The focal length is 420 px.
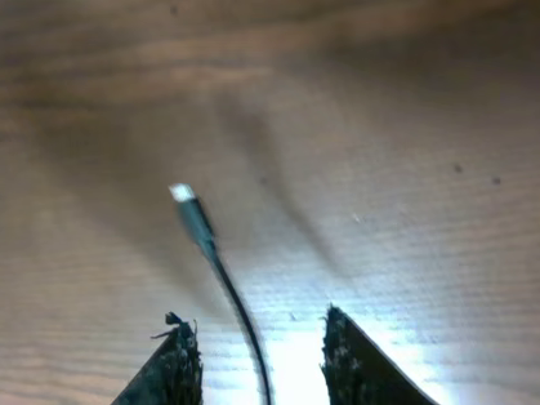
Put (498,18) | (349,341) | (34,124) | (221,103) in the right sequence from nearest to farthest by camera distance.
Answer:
(349,341) < (498,18) < (221,103) < (34,124)

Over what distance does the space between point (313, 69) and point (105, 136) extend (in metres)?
0.126

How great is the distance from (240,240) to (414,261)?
0.292ft

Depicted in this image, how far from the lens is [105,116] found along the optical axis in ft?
0.788

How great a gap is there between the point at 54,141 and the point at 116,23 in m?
0.080

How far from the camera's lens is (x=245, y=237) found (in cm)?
22.6

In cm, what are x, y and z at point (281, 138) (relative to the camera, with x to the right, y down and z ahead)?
(0.6, -3.3, 21.6)

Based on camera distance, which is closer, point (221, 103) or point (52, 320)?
point (221, 103)

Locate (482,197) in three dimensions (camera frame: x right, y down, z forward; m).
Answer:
(0.097, -0.002, 0.196)

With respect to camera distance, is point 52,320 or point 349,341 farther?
point 52,320

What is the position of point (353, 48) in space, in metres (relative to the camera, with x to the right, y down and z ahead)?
(0.040, -0.074, 0.203)

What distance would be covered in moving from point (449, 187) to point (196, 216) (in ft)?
0.425

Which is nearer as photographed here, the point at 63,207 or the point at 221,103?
the point at 221,103

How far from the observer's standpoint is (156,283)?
0.796 feet

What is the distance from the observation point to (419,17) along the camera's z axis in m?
0.195

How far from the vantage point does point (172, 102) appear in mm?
229

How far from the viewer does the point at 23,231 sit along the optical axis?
26.4 centimetres

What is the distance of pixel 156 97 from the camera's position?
231 millimetres

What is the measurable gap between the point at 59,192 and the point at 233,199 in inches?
4.52

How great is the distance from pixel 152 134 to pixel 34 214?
10.1cm

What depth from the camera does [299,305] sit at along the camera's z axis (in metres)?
0.222

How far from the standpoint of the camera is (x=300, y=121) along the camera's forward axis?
213mm

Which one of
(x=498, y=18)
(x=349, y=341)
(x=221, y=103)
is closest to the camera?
(x=349, y=341)
